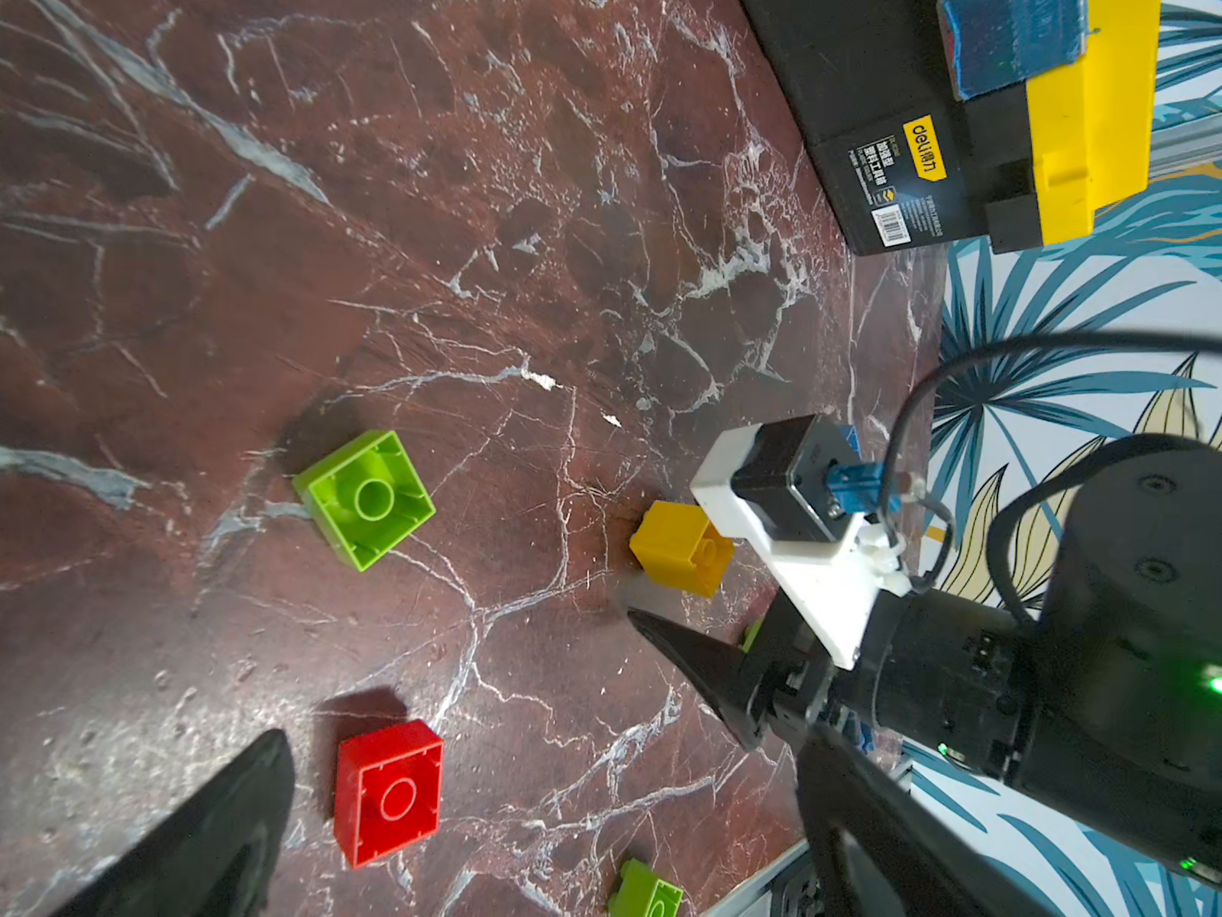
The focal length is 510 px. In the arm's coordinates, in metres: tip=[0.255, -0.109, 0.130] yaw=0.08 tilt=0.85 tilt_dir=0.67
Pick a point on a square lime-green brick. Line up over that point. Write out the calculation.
Square lime-green brick: pixel (366, 494)
Where the gripper would land: (319, 602)
Error right in the image ~ 0.010 m
Error up in the image ~ 0.035 m
Image right, in the arm's axes = (cos(yaw), sin(yaw)) = (cos(0.08), sin(0.08)) = (0.997, 0.080)
Image up, in the arm's axes = (-sin(yaw), cos(yaw)) = (-0.080, 0.997)
Move = error right * image right + error up * image up = 0.010 * (0.997, 0.080) + 0.035 * (-0.080, 0.997) = (0.007, 0.036) m
Target = tip + move = (0.255, -0.109) + (0.007, 0.036) = (0.262, -0.073) m
Length of the move = sqrt(0.007**2 + 0.036**2) = 0.037 m
Lined up before the move (within 0.02 m)? 0.037 >= 0.02, so no
